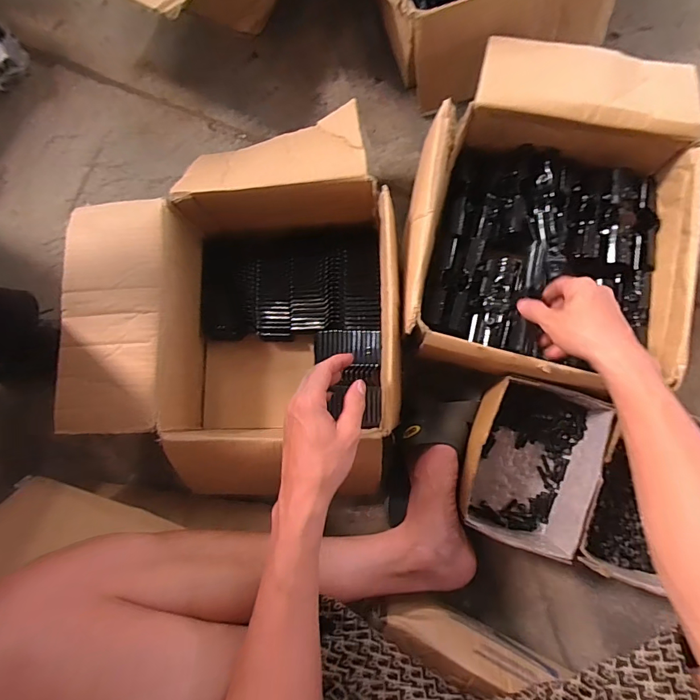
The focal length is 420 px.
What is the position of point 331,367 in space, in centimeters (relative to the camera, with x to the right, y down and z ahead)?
(-1.9, 1.8, 41.9)

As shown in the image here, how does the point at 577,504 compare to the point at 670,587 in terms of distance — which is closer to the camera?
the point at 670,587

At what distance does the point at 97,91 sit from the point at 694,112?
91.0 centimetres

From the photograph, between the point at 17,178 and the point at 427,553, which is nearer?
the point at 427,553

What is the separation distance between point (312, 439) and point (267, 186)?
13.92 inches

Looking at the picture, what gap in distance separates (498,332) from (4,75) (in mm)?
963

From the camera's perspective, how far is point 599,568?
1.575 feet

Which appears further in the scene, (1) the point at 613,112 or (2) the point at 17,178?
(2) the point at 17,178

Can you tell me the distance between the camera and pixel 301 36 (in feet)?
2.358

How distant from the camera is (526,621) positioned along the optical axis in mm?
553

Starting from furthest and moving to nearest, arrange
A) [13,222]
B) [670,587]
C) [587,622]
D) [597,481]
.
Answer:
[13,222], [587,622], [597,481], [670,587]

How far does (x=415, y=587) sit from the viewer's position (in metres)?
0.487

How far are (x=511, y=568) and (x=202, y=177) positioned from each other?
680mm

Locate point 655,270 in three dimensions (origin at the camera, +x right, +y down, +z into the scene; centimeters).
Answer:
(39.9, -10.3, 54.5)

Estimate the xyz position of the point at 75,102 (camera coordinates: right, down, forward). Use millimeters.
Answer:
(-494, -447, 754)

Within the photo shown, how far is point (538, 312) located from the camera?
0.464 metres

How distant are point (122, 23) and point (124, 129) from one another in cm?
20.4

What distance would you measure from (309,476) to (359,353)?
26.2cm

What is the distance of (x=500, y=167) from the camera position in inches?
23.30

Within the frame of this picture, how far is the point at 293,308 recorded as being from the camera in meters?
0.618

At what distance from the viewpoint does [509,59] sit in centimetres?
55.0

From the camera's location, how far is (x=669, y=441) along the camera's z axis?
1.095ft

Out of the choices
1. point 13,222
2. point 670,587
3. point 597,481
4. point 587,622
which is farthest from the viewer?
point 13,222
